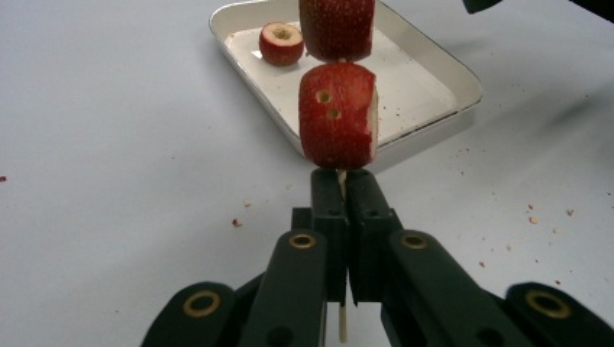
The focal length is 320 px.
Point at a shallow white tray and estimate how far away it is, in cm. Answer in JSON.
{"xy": [429, 88], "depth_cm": 22.7}
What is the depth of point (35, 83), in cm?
17.1
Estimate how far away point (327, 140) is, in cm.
8.5
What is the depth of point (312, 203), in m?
0.081
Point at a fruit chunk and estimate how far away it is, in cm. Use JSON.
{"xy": [338, 90], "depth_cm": 8.2}
